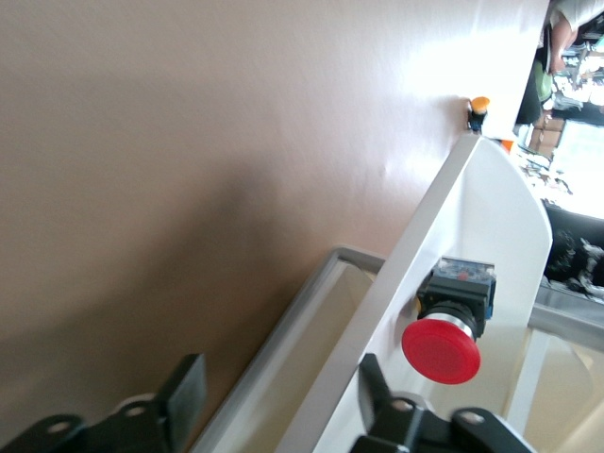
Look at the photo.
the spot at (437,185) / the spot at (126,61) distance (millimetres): 177
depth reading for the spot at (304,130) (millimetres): 326
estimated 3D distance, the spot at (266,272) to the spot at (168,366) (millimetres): 115
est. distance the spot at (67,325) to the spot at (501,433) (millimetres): 212
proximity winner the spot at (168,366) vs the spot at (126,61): spot at (126,61)
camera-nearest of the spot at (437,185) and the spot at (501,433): spot at (501,433)
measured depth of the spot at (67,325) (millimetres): 201
